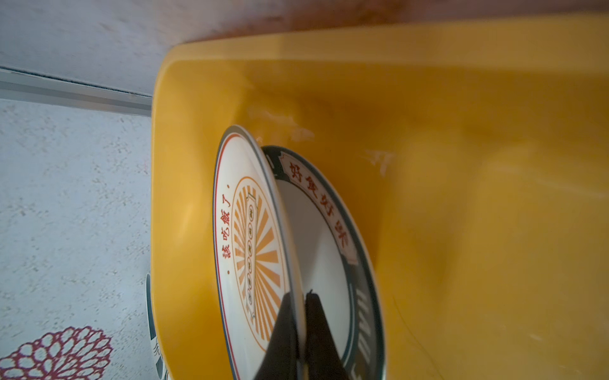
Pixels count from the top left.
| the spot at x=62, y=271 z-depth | 36.5 centimetres |
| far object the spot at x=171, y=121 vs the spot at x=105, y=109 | the spot at x=105, y=109 |
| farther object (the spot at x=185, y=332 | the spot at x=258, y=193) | the spot at x=185, y=332 |
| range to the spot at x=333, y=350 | 6.4 centimetres |
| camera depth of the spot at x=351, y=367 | 9.9 centimetres |
